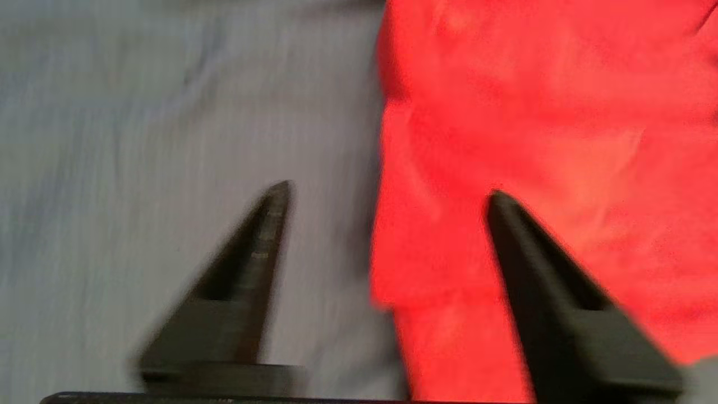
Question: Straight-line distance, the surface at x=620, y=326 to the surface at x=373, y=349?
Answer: 14.4 cm

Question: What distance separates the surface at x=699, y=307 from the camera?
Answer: 22.6 cm

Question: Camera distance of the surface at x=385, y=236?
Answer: 18.7 cm

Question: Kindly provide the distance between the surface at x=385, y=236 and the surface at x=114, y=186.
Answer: 13.1 cm

